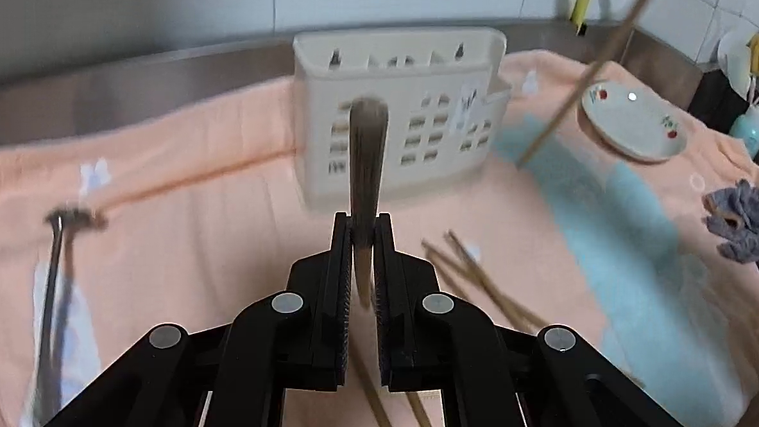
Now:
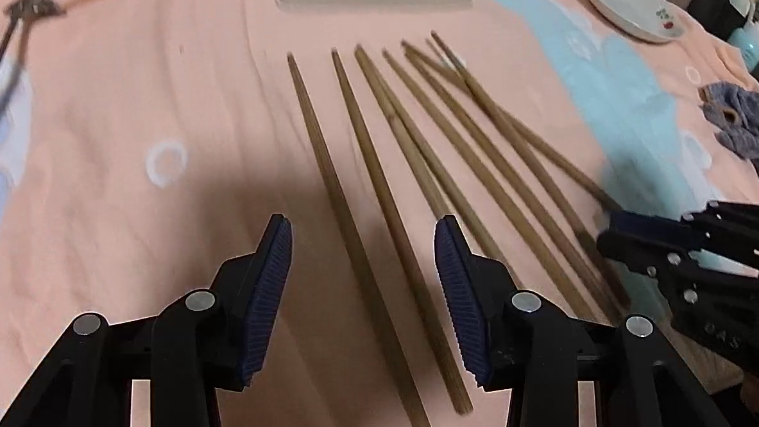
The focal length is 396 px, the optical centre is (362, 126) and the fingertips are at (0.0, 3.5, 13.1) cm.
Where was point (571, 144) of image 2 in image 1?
[574, 316]
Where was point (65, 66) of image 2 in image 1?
[113, 279]
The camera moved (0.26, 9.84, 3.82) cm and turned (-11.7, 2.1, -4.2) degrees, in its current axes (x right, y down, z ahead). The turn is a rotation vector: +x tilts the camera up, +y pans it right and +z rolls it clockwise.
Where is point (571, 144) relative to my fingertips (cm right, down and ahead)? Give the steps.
Match in image 1: (574, 316)
Lens distortion: too large to triangulate
Estimated depth ≈ 26.3 cm
Right of the camera ≈ 15.4 cm
Down from the camera ≈ 1.3 cm
Offset = (right, down, depth) - fingertips = (15.4, 1.3, 26.3) - (0.0, 3.5, 13.1) = (15.4, -2.2, 13.2) cm
Would closing now pinch that exact spot? no
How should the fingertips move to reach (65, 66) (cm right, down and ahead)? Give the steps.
Match in image 1: (113, 279)
Lens distortion: too large to triangulate
Estimated depth ≈ 22.1 cm
Right of the camera ≈ -21.1 cm
Down from the camera ≈ -4.2 cm
Offset = (right, down, depth) - fingertips = (-21.1, -4.2, 22.1) - (0.0, 3.5, 13.1) = (-21.1, -7.7, 9.0) cm
Would closing now pinch that exact spot? no
